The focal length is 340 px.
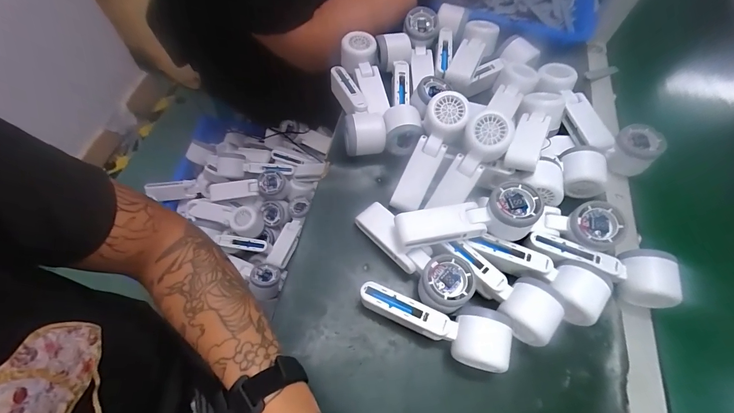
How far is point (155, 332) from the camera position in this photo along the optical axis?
16.96 inches

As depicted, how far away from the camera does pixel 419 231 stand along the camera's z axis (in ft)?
1.288

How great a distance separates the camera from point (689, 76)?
0.709 meters

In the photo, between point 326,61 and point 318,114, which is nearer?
point 326,61

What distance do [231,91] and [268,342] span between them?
0.711 meters

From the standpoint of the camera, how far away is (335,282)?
42.2 centimetres

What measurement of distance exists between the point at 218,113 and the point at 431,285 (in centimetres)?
82.9

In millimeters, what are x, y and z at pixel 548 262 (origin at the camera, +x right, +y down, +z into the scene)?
(210, 65, 393)

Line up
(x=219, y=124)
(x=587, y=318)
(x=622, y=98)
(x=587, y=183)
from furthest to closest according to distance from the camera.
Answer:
(x=219, y=124) > (x=622, y=98) > (x=587, y=183) > (x=587, y=318)

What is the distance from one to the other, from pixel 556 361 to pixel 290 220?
539 mm

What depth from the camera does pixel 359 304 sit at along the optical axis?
15.94 inches

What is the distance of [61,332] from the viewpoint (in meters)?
0.257

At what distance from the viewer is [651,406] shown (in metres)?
0.358

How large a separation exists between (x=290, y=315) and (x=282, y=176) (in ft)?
1.270

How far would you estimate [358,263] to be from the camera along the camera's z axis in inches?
17.13

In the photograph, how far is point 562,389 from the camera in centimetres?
37.0

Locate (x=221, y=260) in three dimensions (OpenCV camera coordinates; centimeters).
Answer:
(-15.5, 5.8, 36.2)

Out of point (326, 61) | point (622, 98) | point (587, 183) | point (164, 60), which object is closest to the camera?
point (587, 183)

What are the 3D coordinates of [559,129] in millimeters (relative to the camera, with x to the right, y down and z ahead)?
(286, -114, 502)

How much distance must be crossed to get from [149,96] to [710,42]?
5.467 feet

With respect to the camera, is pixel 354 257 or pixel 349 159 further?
pixel 349 159

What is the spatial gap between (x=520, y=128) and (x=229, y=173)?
0.588 metres
